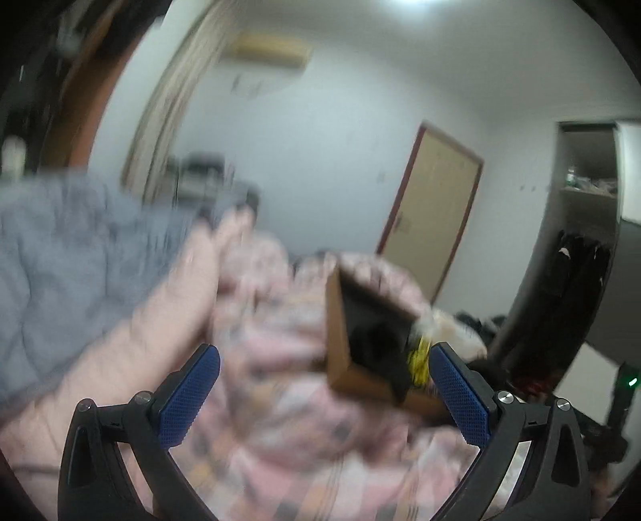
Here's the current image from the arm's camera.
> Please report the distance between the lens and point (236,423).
It's about 0.175 m away.
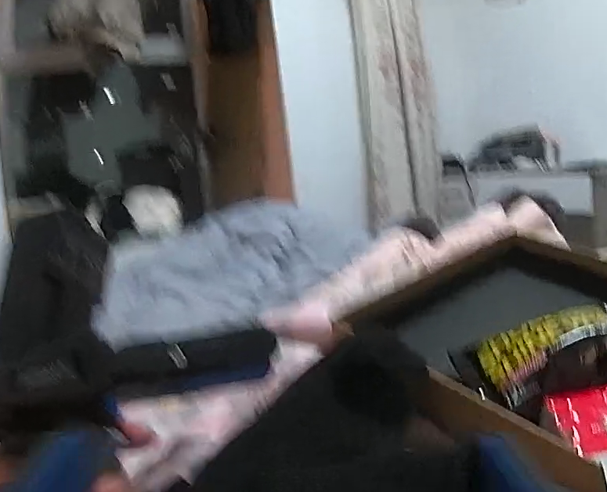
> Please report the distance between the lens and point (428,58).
It's about 1.974 m away.
